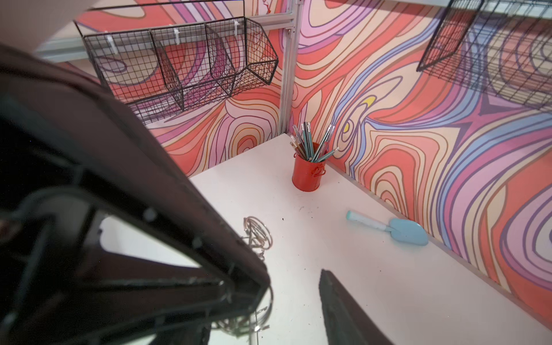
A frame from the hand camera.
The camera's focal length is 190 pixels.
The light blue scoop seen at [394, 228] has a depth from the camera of 516 millimeters.
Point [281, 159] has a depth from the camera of 717 millimeters.
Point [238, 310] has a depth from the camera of 66 millimeters.
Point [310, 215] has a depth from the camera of 553 millimeters.
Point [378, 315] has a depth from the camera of 393 millimeters.
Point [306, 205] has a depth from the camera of 578 millimeters.
